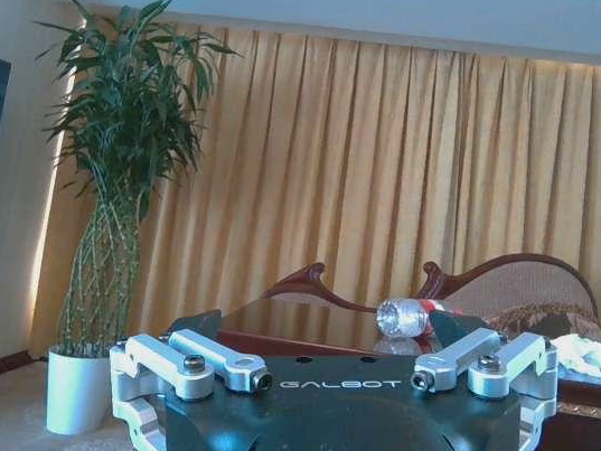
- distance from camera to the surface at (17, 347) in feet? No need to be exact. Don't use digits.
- Nine feet
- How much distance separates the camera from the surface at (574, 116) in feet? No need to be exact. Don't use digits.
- Nine feet
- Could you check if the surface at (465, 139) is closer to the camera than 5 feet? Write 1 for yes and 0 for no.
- 0
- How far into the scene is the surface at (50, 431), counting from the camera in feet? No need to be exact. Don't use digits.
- Six feet
